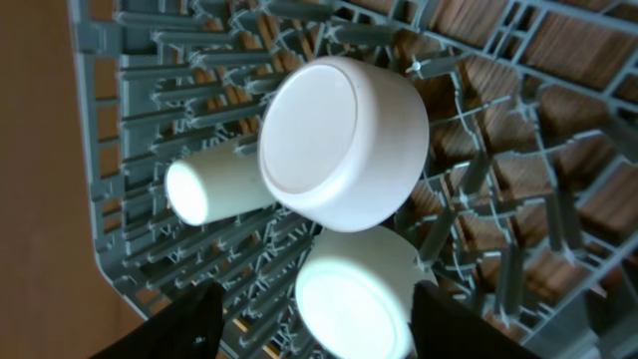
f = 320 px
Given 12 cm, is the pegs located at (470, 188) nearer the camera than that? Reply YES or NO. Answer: NO
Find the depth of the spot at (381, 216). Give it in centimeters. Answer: It's about 18.9 cm away.
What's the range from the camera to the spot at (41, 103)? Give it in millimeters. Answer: Close to 422 mm.
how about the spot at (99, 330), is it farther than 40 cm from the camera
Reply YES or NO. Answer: YES
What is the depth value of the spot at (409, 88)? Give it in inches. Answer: I'd estimate 7.4 in.
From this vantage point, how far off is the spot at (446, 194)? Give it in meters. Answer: Somewhere near 0.246 m.
